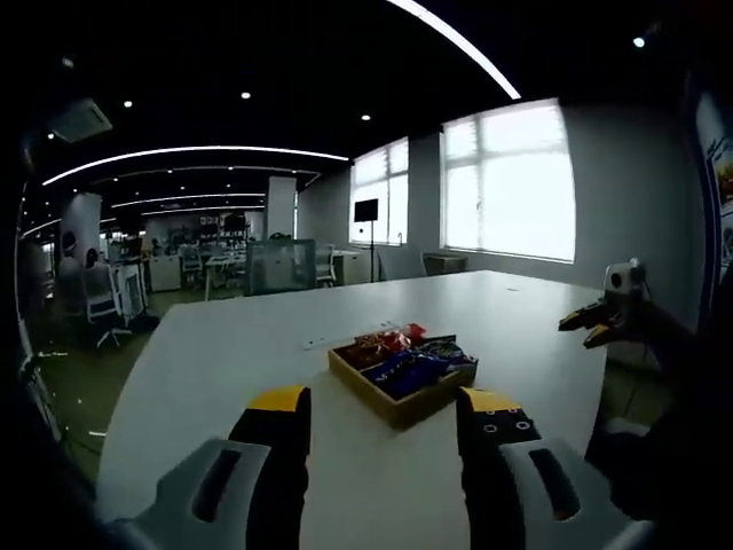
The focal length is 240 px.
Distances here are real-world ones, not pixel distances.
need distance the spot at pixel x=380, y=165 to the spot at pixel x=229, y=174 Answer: around 3.568 m
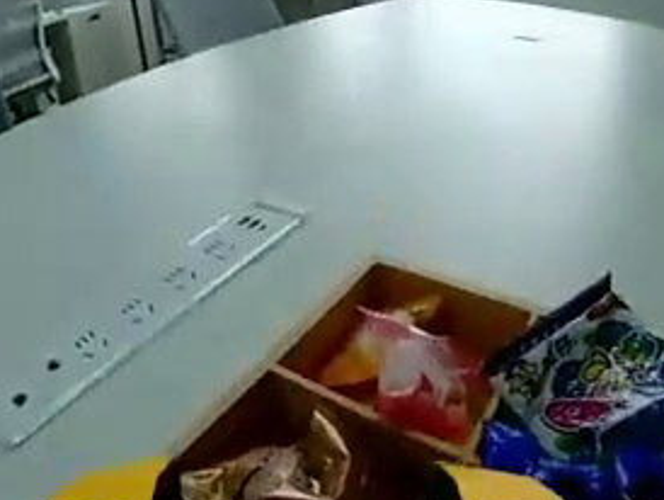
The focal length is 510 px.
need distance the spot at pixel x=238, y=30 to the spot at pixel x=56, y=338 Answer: around 1.289 m
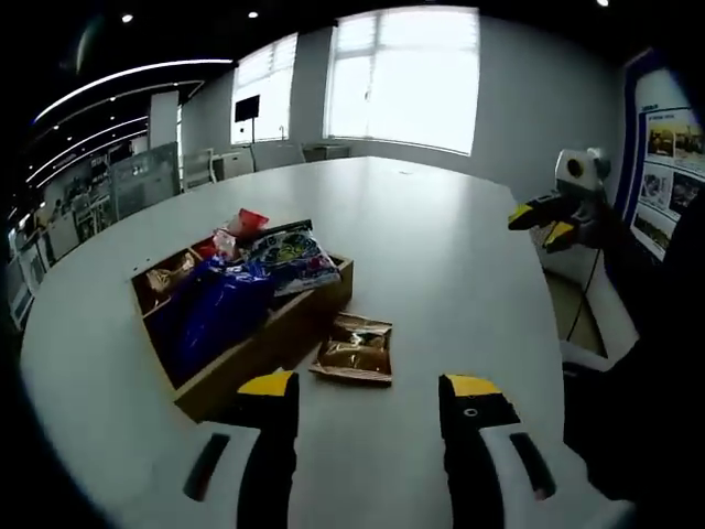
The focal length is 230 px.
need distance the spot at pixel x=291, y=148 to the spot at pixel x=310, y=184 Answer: around 1.000 m
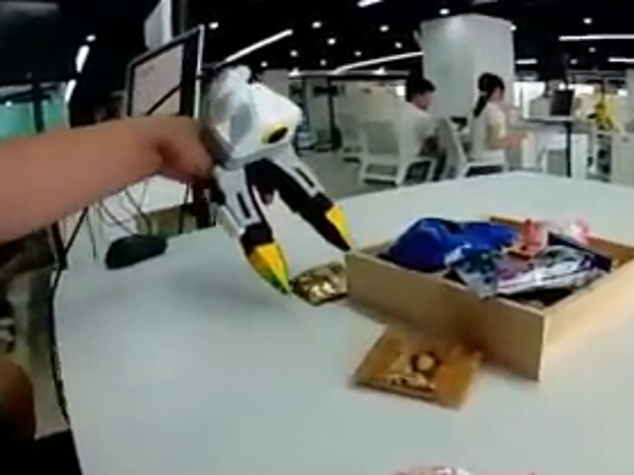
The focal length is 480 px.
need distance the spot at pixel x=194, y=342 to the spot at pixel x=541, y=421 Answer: around 0.272 m
